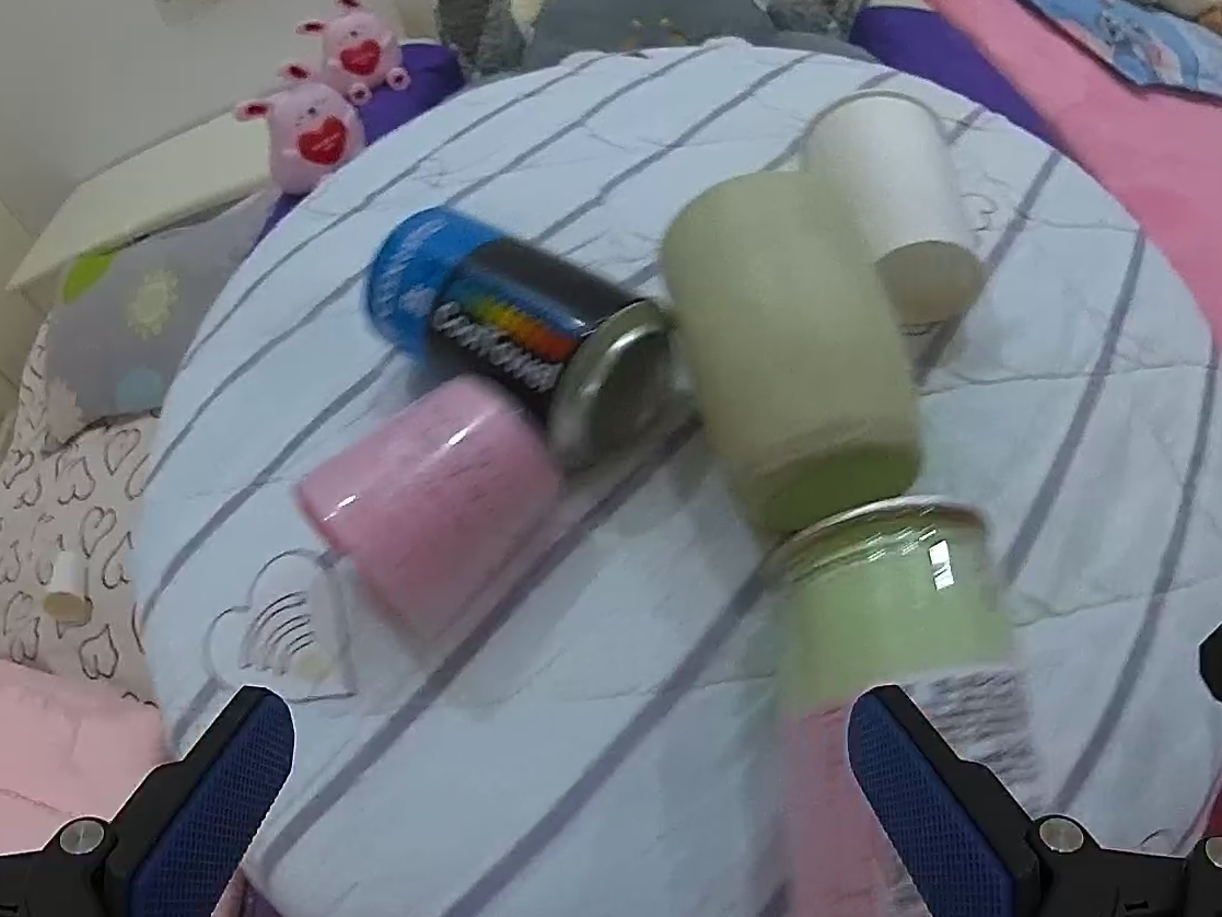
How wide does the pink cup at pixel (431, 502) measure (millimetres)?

approx. 67 millimetres

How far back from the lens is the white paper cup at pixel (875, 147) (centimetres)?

approx. 22.5 centimetres

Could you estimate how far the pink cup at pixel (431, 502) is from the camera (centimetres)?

approx. 19.1 centimetres

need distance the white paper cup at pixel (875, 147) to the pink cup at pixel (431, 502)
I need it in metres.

approx. 0.219 metres

